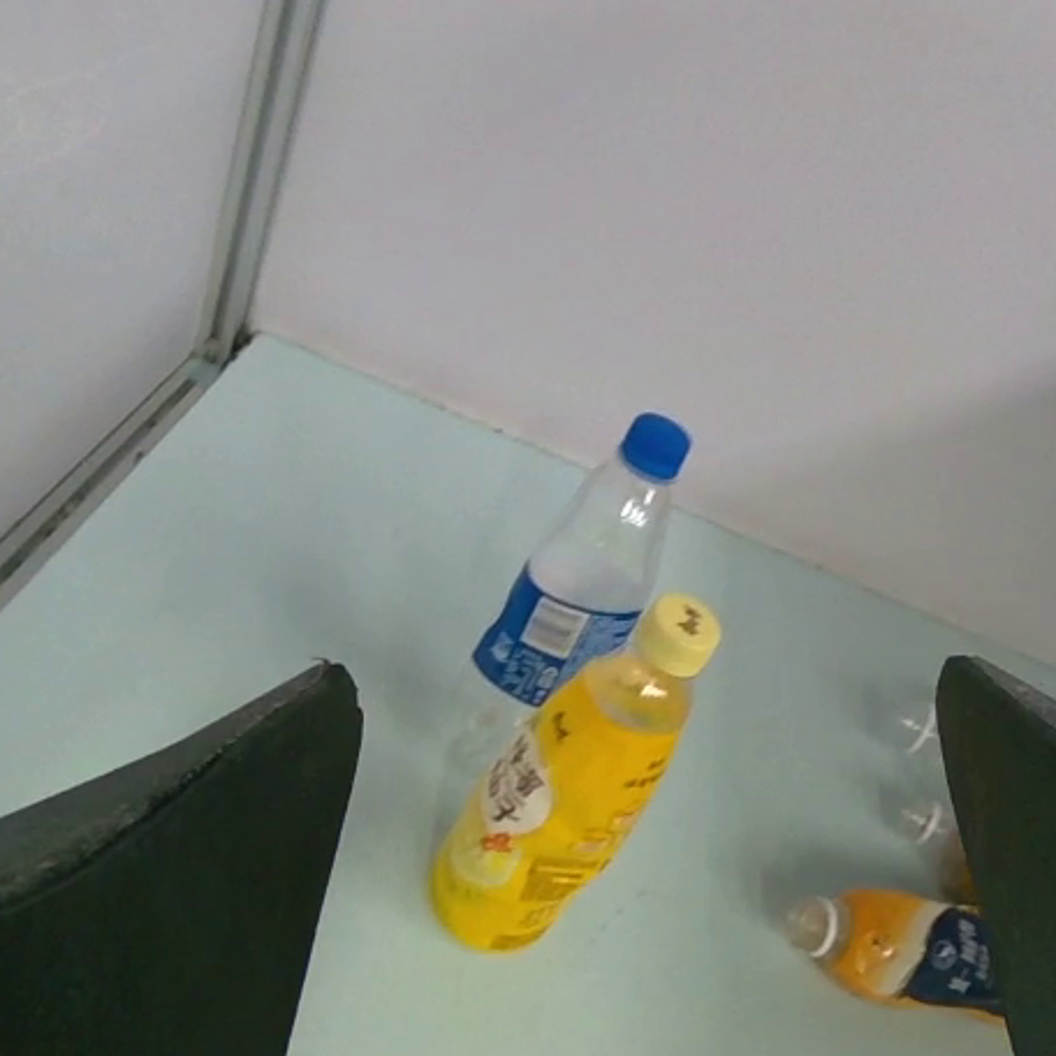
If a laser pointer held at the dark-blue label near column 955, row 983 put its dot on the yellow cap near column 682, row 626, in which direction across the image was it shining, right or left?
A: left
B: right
A: left

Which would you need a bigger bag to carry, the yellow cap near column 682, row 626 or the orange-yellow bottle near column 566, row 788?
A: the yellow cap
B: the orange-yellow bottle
B: the orange-yellow bottle

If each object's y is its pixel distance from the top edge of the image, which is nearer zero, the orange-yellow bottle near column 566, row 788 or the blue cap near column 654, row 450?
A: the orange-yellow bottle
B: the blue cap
B: the blue cap

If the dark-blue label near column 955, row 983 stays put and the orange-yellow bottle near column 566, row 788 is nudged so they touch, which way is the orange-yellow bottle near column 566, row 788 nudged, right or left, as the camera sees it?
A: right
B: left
A: right

